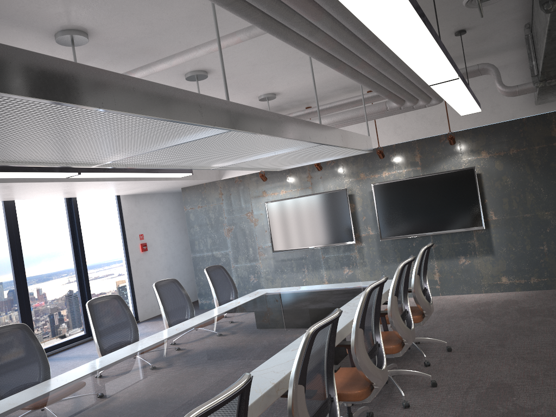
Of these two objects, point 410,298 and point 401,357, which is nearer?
point 401,357

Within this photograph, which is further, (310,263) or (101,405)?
(310,263)

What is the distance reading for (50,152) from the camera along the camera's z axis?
3089mm

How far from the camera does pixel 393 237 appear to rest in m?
7.87

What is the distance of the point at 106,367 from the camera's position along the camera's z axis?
3.67 meters

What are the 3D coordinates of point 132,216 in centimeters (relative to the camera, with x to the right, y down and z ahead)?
(-297, 17, 980)

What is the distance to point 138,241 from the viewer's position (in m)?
9.86

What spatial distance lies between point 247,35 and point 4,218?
18.7ft

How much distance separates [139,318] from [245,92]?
5472mm

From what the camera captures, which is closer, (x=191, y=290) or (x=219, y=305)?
(x=219, y=305)

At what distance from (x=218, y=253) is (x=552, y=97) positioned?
6280 millimetres

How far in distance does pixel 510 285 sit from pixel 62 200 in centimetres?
752

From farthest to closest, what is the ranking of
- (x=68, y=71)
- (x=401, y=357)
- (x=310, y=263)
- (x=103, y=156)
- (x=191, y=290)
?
1. (x=191, y=290)
2. (x=310, y=263)
3. (x=401, y=357)
4. (x=103, y=156)
5. (x=68, y=71)

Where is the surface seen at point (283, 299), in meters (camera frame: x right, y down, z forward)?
(0.06, 1.02, 5.35)

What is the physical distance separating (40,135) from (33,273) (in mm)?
6067

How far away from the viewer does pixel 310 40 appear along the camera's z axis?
3212 millimetres

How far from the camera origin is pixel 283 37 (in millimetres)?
3048

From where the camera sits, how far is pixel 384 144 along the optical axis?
7.98 m

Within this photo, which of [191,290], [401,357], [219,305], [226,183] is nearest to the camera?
[401,357]

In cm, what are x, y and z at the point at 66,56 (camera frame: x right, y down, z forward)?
(-185, -133, 421)

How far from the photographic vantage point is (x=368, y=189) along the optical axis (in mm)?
8147

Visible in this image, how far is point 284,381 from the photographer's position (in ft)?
9.27

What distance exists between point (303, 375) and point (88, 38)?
3.10 metres
